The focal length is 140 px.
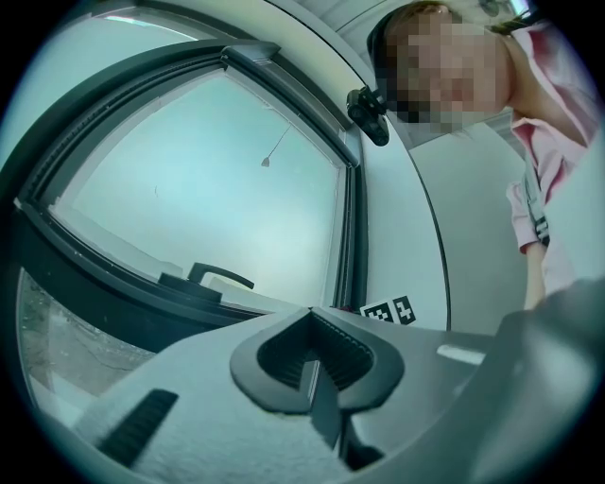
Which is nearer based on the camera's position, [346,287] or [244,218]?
[244,218]

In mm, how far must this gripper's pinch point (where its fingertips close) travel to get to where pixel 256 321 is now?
49

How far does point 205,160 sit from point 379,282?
0.622 m

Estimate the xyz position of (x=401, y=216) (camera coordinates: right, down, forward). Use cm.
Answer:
(35.1, -8.3, 47.0)

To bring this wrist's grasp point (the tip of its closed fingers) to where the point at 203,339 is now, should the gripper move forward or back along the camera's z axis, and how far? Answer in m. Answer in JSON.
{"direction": "back", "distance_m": 0.053}

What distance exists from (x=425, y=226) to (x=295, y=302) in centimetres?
47.7

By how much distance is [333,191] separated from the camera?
65.0 centimetres

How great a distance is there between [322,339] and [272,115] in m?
0.729

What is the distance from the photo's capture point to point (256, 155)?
0.401 m

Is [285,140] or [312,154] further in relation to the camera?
[312,154]

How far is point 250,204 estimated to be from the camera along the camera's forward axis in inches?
14.11

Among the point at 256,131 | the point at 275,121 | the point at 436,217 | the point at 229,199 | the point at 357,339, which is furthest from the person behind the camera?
the point at 275,121

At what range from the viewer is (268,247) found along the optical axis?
37.3 centimetres

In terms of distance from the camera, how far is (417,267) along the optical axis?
1.195 feet

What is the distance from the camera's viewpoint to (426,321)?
28.2cm

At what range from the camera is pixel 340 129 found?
1.021 metres

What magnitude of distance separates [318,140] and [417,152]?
47.3 cm

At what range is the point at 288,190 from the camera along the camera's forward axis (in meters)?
0.463

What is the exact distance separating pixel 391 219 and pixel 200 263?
23.41 inches

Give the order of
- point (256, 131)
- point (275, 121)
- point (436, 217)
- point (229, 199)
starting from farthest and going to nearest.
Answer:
point (275, 121), point (256, 131), point (436, 217), point (229, 199)

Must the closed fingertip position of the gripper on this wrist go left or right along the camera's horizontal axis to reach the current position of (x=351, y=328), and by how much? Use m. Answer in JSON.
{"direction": "right", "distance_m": 0.018}

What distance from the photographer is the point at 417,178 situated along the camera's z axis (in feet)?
1.534

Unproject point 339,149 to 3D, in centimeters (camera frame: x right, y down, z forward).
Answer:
(16.5, -43.5, 62.8)

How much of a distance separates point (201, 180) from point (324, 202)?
1.462ft

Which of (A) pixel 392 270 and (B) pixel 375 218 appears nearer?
(A) pixel 392 270

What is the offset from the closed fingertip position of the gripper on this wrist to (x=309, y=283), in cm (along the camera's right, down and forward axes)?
(0.3, 8.9, 33.2)

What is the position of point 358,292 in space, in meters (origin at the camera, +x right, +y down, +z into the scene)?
(0.169, 0.175, 0.430)
